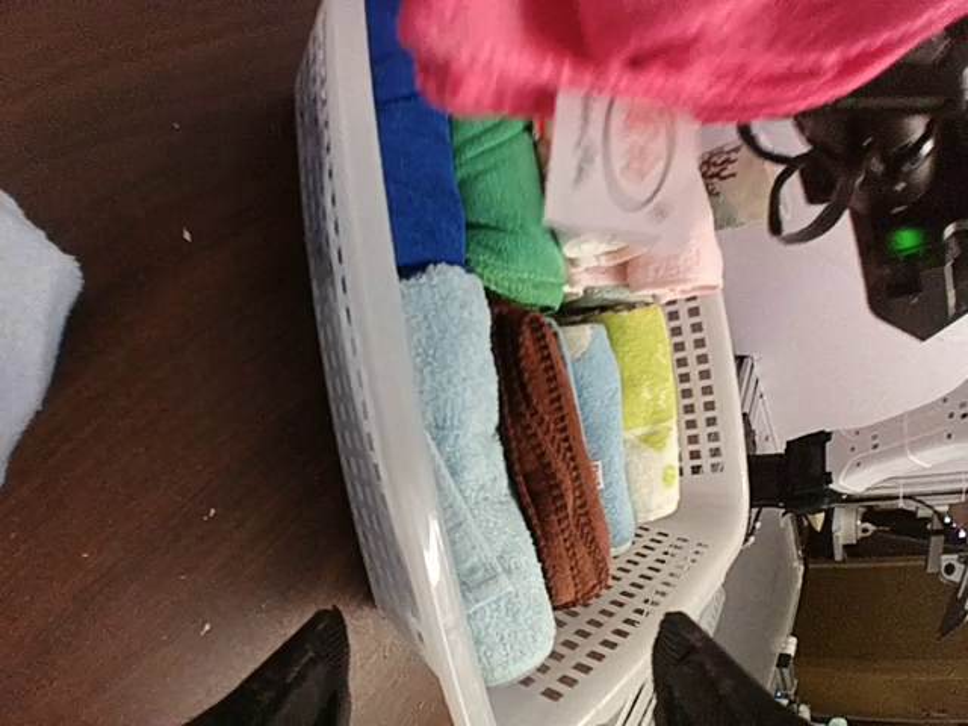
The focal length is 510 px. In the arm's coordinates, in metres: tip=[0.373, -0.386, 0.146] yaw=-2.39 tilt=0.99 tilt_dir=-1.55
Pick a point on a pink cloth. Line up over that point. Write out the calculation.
Pink cloth: pixel (717, 59)
Spot straight below the gripper: (266, 562)
Gap right in the image ≈ -0.024 m (measured in the arm's xy plane; from this camera angle, the point appears right of the landing spot)
Gap up in the image ≈ 0.083 m
Image right, in the arm's axes = (cos(yaw), sin(yaw)) = (cos(-2.39), sin(-2.39)) = (-0.731, -0.683)
Image up, in the arm's axes = (-sin(yaw), cos(yaw)) = (0.683, -0.731)
Move = gap right * image right + gap up * image up = -0.024 * (-0.731, -0.683) + 0.083 * (0.683, -0.731) = (0.074, -0.044) m
Goal = tip + move = (0.373, -0.386) + (0.074, -0.044) = (0.447, -0.430) m
Distance to move = sqrt(0.074^2 + (-0.044)^2) = 0.086 m
Already lined up (within 0.02 m)? 0.086 >= 0.02, so no
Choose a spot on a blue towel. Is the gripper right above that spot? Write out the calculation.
Blue towel: pixel (596, 381)
Spot straight below the gripper: (266, 562)
Gap right in the image ≈ 0.144 m
Gap up in the image ≈ 0.093 m
Image right, in the arm's axes = (cos(yaw), sin(yaw)) = (cos(-2.39), sin(-2.39)) = (-0.731, -0.683)
Image up, in the arm's axes = (-sin(yaw), cos(yaw)) = (0.683, -0.731)
Move = gap right * image right + gap up * image up = 0.144 * (-0.731, -0.683) + 0.093 * (0.683, -0.731) = (-0.042, -0.166) m
Goal = tip + move = (0.373, -0.386) + (-0.042, -0.166) = (0.331, -0.552) m
Distance to move = sqrt((-0.042)^2 + (-0.166)^2) = 0.171 m
Lined up (within 0.02 m)? 0.171 >= 0.02, so no
